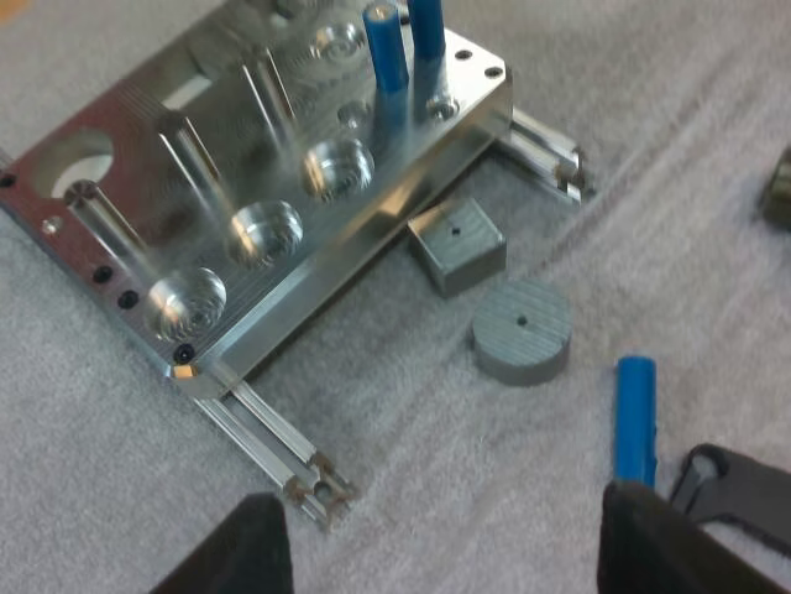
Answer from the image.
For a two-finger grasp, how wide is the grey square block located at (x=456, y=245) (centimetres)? 4.3 centimetres
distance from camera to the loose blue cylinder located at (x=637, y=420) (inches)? 14.0 inches
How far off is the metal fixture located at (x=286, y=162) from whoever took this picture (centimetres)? 40.1 centimetres
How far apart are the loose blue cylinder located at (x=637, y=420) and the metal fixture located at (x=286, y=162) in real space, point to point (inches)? 8.7 inches
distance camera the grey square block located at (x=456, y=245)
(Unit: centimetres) 39.7 centimetres
